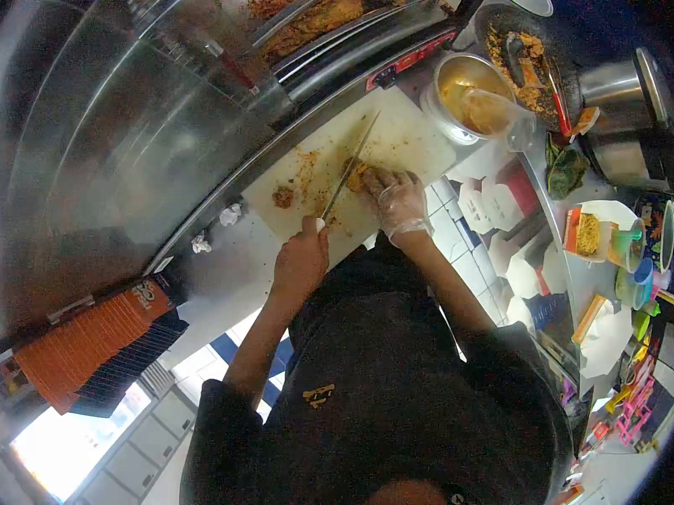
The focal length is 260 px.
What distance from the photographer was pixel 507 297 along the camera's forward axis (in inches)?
50.02

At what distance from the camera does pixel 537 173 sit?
1.543ft

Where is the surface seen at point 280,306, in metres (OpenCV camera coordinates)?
(-0.082, 0.079, 0.371)

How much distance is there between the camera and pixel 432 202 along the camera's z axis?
132.4 cm

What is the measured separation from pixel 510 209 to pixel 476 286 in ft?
1.91

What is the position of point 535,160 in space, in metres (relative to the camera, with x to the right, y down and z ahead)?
(0.485, -0.219, 0.462)

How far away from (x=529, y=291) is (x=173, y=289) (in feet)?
4.67

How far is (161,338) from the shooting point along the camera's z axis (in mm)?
406

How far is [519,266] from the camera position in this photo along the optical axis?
98.8cm

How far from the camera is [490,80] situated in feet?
1.16

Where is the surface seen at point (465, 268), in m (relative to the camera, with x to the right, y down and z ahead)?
(0.780, 0.095, 1.440)

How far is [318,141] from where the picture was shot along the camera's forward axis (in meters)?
0.48

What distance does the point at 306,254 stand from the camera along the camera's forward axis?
400 millimetres

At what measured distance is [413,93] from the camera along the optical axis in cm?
45.5

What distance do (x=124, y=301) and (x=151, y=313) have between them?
0.07m

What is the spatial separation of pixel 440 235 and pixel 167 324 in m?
1.36

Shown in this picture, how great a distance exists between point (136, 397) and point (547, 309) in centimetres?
272.5
